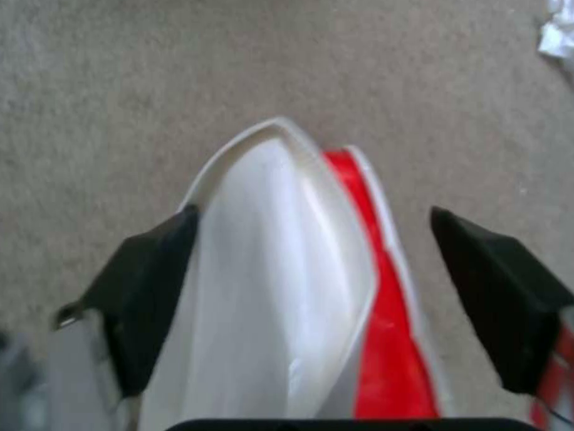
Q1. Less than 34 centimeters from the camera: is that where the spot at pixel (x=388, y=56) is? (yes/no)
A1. Yes.

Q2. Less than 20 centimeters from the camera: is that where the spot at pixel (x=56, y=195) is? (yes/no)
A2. Yes.

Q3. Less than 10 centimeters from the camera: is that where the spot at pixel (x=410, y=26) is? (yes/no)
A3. No.

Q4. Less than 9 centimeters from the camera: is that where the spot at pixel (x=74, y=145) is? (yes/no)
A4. No.

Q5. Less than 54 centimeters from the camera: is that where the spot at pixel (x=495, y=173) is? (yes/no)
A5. Yes.

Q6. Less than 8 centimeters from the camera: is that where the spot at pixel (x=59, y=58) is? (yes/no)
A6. No.

